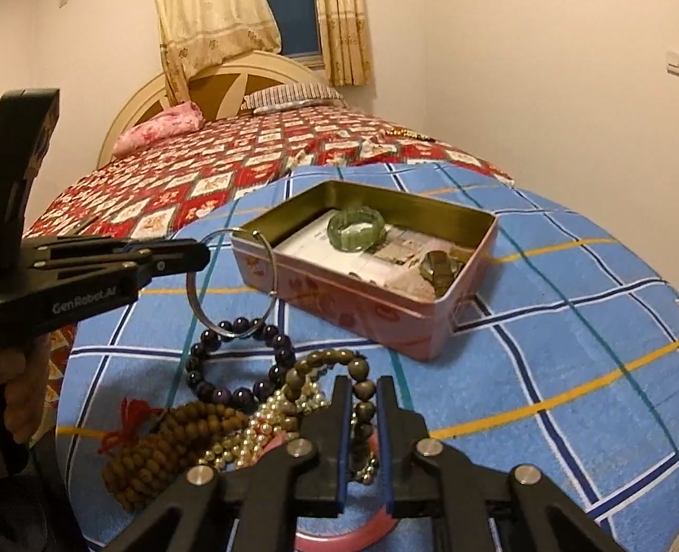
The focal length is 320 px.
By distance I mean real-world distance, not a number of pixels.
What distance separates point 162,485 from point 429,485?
14.4 cm

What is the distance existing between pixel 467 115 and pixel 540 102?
0.664 meters

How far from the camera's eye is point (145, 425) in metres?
0.164

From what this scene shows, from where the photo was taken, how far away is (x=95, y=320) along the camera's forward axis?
0.829 ft

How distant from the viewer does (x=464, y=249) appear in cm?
30.0

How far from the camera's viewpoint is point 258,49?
1.840m

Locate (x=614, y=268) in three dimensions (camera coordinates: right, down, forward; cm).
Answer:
(28.0, -1.6, 23.8)

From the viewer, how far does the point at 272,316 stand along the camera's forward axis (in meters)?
0.252

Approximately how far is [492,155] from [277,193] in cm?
165.0

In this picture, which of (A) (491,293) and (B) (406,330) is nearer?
(B) (406,330)

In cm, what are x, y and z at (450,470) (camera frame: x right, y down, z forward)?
(2.6, 4.6, 6.3)

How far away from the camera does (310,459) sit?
0.071 meters

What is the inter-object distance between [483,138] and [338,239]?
180.0 cm

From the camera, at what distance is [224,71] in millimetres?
1847

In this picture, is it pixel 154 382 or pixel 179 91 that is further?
pixel 179 91

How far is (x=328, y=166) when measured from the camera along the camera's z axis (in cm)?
49.5

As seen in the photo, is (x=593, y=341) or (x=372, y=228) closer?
(x=593, y=341)
